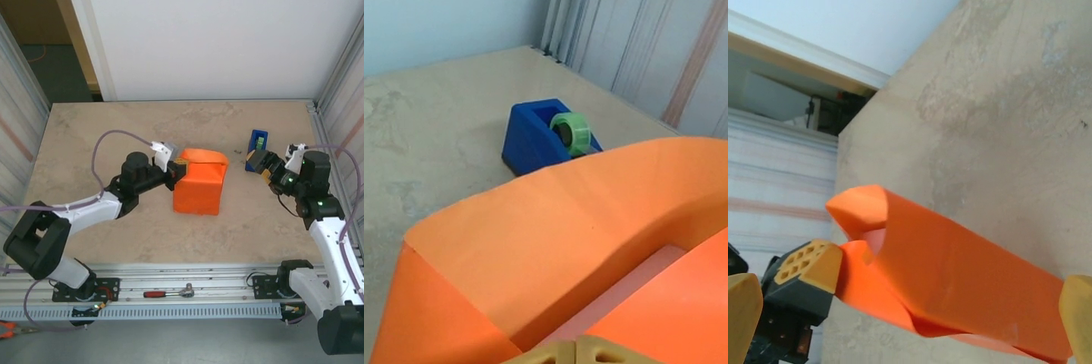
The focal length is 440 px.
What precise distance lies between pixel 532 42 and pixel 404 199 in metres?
0.545

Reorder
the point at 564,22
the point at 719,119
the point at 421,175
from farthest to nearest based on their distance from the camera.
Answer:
the point at 564,22
the point at 719,119
the point at 421,175

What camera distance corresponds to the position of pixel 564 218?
0.138 meters

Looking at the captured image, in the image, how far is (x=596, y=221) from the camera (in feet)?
0.473

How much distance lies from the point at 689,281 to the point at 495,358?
0.194 ft

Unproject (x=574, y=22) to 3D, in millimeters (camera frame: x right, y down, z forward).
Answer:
(49, -277, 763)

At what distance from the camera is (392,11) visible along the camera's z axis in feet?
1.924

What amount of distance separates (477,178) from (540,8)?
49.3 centimetres

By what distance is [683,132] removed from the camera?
0.702 m

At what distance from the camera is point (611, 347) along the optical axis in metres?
0.083

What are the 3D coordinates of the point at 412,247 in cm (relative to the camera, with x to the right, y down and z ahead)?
(-3.2, 1.6, 10.5)

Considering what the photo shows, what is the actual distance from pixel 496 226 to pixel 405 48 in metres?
0.577

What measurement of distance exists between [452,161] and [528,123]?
0.302 feet

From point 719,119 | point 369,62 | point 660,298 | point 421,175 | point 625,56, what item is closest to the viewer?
point 660,298

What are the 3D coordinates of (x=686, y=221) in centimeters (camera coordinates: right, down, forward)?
(5.4, 1.5, 16.4)

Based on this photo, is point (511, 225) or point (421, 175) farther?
point (421, 175)

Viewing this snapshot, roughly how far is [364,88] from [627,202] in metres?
0.456

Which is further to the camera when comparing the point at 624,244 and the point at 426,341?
the point at 624,244

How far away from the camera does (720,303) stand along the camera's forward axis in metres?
0.123

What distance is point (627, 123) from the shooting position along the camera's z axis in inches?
23.76

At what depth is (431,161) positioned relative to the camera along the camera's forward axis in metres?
0.442

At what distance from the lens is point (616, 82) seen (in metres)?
0.752

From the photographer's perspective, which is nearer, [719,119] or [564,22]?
[719,119]
